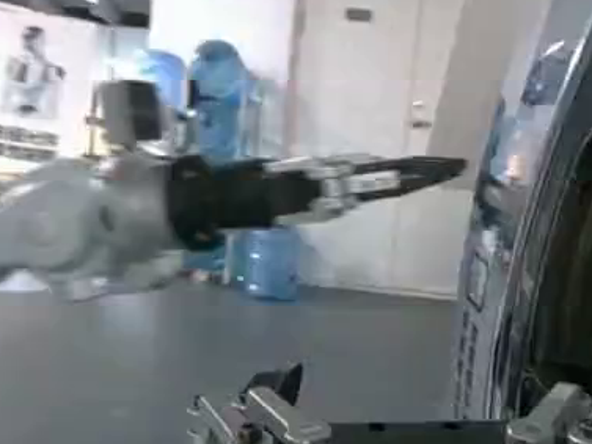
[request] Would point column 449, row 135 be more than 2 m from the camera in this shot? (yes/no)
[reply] no
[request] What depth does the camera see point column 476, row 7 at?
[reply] Roughly 1.23 m.
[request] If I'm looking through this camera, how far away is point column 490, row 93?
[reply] Maybe 1.29 m.
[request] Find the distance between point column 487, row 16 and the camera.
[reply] Looks like 1.23 m.
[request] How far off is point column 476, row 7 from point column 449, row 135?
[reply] That's roughly 0.31 m.
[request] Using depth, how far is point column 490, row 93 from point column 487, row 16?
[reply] Roughly 0.18 m in a straight line.
